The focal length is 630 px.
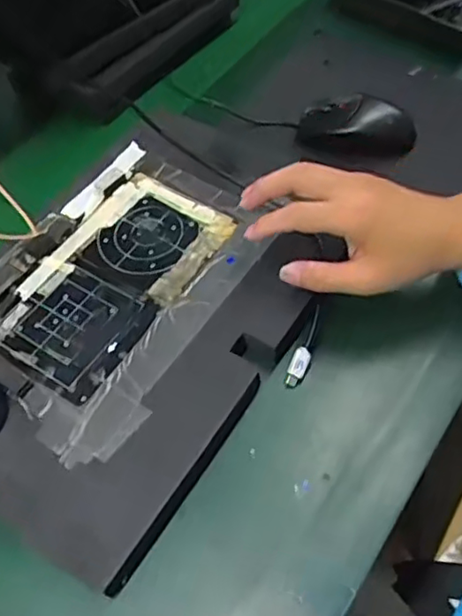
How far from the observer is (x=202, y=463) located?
451mm

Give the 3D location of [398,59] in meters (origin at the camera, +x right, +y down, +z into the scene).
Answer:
(0.181, -0.268, 0.675)

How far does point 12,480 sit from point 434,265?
0.333 metres

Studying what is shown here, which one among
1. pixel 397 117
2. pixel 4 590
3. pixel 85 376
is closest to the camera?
pixel 4 590

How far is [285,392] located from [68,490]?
171mm

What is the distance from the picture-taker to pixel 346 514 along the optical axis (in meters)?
0.435

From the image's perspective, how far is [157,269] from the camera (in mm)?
531

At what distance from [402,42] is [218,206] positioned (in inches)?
12.38

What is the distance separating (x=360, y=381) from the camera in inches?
19.08

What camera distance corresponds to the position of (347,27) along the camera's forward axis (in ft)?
2.271

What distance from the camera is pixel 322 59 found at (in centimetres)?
66.0

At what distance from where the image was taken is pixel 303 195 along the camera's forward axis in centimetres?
46.6

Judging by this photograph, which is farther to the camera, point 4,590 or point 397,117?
point 397,117

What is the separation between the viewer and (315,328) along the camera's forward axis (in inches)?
19.51

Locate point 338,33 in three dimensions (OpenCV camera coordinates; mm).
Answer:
(117, -298, 680)

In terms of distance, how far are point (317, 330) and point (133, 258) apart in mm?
169

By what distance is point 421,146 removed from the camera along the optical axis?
60.5 centimetres

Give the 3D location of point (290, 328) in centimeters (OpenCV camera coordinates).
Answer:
(4.6, 1.6, 49.3)

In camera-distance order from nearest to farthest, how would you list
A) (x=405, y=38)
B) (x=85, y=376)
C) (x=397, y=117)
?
(x=85, y=376) < (x=397, y=117) < (x=405, y=38)

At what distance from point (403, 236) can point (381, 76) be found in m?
0.292

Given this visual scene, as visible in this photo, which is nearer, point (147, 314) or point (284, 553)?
point (284, 553)

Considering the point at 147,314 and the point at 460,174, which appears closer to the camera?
the point at 147,314

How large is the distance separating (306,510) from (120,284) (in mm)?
234
